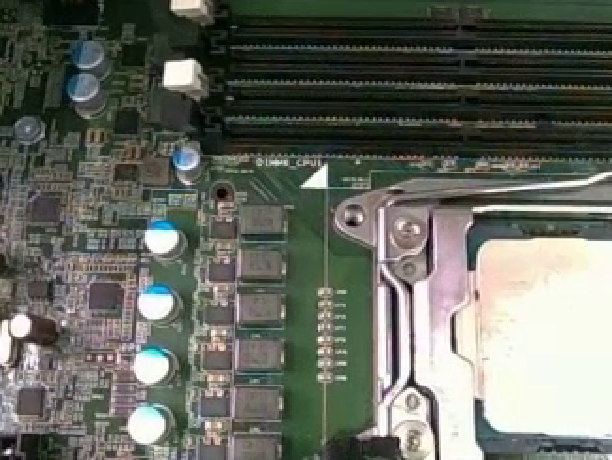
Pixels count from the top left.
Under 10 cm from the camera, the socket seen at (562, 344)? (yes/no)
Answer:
no
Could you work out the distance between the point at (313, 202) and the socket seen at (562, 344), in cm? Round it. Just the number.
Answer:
7
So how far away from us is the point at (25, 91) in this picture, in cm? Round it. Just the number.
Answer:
19
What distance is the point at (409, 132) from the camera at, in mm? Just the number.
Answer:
186
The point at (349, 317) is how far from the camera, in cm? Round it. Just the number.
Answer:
18
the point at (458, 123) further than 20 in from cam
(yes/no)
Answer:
no
